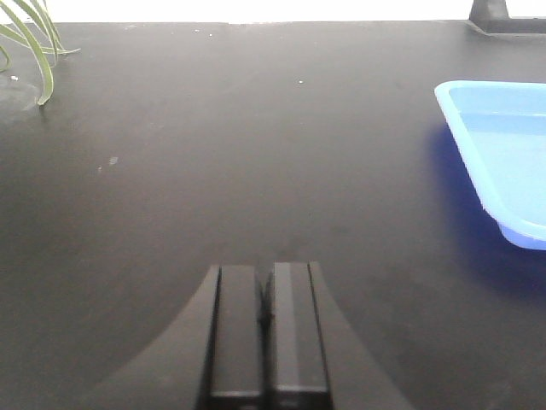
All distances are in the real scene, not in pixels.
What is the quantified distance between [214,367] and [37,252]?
280 millimetres

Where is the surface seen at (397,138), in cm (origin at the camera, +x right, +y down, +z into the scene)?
(13.5, -5.0, 43.4)

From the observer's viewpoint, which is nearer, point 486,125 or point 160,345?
point 160,345

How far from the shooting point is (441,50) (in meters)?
0.644

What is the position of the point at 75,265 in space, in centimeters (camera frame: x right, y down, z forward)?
(-13.5, 5.5, 30.1)

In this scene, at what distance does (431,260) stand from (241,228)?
14.0 cm

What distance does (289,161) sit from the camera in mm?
405

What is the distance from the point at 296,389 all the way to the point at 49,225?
316 millimetres

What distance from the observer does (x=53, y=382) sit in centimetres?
23.2

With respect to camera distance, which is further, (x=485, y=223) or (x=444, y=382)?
(x=485, y=223)

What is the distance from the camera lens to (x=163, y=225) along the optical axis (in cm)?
33.4

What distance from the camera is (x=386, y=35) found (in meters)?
0.708

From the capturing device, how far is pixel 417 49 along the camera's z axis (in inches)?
25.61

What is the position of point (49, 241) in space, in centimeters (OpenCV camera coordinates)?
(-16.4, 4.1, 32.1)

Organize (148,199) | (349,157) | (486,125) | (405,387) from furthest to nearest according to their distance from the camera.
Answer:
(486,125)
(349,157)
(148,199)
(405,387)

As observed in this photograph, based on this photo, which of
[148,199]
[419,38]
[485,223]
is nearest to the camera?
[485,223]

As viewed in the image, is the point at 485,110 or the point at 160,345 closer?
the point at 160,345

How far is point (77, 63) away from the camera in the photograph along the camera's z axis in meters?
0.630

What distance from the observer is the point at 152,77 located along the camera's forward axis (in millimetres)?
585

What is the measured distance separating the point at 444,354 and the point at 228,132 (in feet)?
0.978

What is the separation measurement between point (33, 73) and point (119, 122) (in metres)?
0.222

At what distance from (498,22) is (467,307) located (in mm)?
615

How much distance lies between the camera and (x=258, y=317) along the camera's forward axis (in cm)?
9.4
